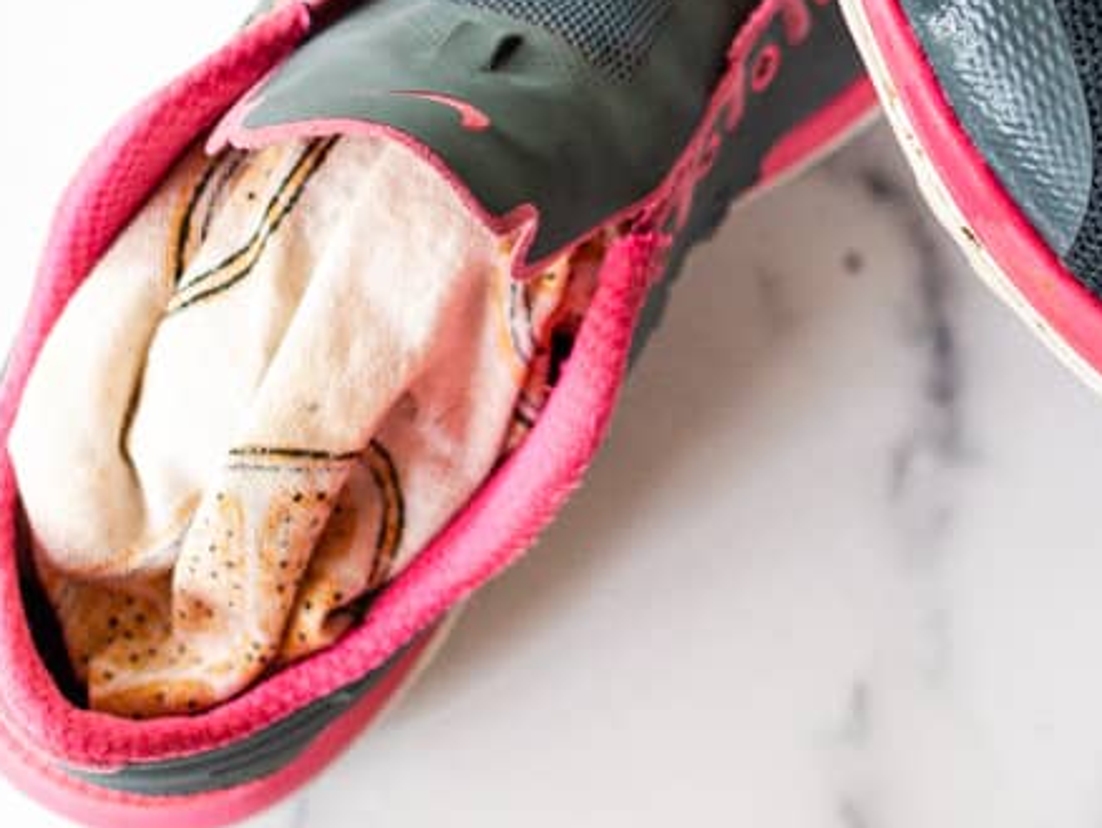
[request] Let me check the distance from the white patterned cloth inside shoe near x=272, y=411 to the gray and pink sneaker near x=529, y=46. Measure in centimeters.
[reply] Looks like 6.6 cm.
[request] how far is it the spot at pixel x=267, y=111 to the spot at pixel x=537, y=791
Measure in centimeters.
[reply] They're about 13.5 cm apart.
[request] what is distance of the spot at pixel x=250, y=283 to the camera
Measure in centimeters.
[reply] I'd estimate 59.2 cm.
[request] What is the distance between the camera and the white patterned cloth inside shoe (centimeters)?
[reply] 58.6 cm, roughly.
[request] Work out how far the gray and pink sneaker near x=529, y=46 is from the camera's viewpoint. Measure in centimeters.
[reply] Roughly 58.9 cm from the viewpoint.
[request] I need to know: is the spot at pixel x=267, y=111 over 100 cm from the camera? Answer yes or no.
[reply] No.
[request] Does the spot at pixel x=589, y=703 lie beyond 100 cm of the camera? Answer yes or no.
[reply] No.
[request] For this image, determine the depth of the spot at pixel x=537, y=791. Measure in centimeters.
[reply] Approximately 64.2 cm.
